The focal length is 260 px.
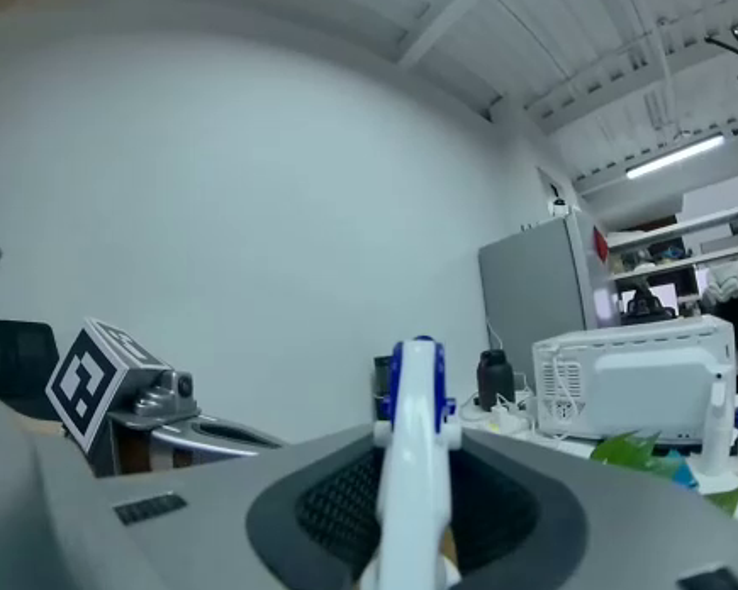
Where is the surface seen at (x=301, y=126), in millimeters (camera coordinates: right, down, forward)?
(-298, -682, 948)

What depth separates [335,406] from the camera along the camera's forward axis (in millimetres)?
822

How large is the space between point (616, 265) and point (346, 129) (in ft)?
11.779

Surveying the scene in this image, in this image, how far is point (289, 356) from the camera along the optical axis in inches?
31.22

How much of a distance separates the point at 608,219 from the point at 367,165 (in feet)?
13.055

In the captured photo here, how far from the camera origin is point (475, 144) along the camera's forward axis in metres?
1.522

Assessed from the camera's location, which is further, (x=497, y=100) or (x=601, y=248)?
(x=497, y=100)

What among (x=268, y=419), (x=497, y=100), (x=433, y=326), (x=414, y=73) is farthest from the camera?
(x=497, y=100)

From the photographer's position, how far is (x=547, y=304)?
92.2 cm

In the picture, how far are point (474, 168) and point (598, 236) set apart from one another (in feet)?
2.895

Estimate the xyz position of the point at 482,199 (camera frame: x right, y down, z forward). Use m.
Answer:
(0.686, -0.604, 1.421)

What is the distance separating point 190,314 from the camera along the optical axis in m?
0.692

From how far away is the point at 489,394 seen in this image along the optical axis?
30.92 inches

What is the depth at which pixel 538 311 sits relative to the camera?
959 mm

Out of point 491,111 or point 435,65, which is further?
point 491,111

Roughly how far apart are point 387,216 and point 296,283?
482 mm

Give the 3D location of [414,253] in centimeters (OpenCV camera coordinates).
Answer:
(19.6, -18.2, 108.8)

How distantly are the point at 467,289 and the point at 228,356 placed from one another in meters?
1.046

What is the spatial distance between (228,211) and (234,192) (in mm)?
72

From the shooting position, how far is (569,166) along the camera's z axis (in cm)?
245.8

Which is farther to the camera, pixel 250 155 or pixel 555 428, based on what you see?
pixel 250 155

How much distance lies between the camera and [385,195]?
107.4cm

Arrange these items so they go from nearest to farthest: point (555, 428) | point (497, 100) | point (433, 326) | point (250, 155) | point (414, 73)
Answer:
point (555, 428), point (250, 155), point (433, 326), point (414, 73), point (497, 100)
